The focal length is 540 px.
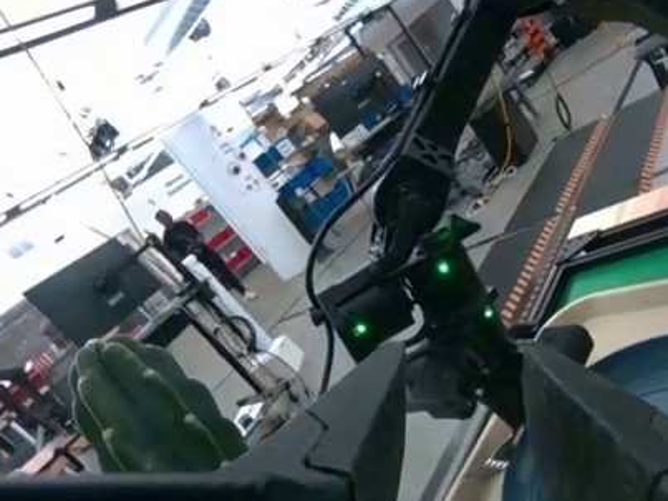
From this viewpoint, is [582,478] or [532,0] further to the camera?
[532,0]

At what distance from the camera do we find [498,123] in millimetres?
5062

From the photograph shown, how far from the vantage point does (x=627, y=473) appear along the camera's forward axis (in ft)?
0.189

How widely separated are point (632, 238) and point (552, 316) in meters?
0.190

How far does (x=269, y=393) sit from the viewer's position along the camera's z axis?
3.868 meters

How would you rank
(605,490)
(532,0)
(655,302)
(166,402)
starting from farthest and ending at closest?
(655,302) → (532,0) → (166,402) → (605,490)

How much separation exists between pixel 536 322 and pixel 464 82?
0.433 m

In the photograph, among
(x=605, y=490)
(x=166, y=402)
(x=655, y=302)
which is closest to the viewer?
(x=605, y=490)

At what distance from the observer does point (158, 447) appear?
1.024 feet

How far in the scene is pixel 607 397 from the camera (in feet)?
0.238

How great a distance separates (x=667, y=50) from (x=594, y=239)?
49.2cm

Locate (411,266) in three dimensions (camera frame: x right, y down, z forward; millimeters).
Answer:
(64, 13, 433)

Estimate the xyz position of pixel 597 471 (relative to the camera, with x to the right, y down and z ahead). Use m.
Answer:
(0.035, 0.029, 0.066)

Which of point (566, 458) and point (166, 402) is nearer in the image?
point (566, 458)

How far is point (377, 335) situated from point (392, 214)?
101 millimetres

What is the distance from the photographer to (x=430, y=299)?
0.437m

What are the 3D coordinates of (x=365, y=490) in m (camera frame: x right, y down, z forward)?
(0.004, 0.029, 0.064)

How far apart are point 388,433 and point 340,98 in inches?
209.18

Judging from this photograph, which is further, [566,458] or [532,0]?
[532,0]

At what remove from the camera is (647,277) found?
663 mm

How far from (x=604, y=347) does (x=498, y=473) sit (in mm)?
200

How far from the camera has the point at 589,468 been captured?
0.068 m

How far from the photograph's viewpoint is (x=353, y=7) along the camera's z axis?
5.327m
